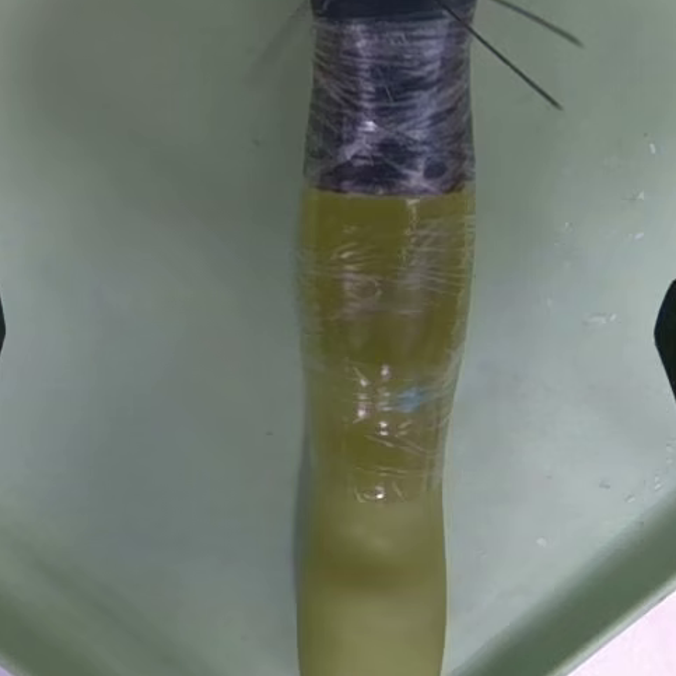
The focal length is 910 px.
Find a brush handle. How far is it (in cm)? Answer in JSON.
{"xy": [386, 231], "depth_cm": 13.6}
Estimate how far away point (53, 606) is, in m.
0.193
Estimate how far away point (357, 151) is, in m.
0.132
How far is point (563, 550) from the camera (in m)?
0.183
